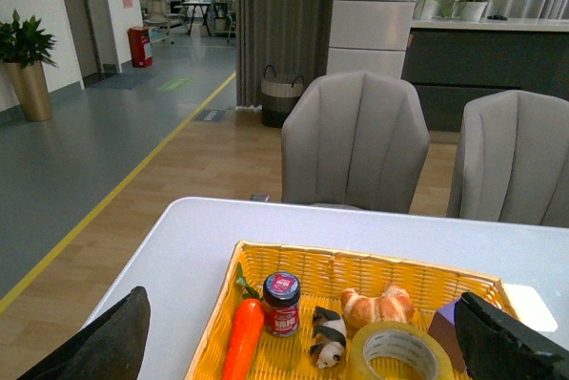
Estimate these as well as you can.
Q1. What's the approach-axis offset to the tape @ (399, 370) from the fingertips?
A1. 9.3 inches.

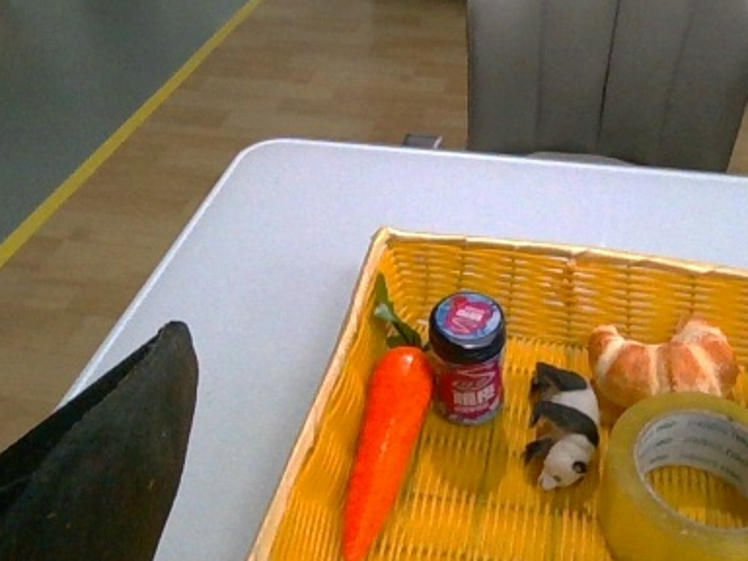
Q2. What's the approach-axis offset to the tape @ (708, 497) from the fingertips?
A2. 9.2 inches.

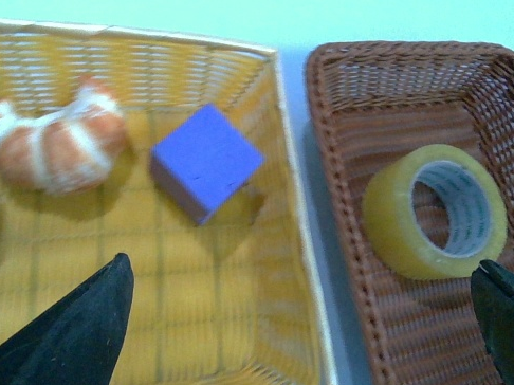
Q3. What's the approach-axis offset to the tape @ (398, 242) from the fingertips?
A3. 7.2 inches.

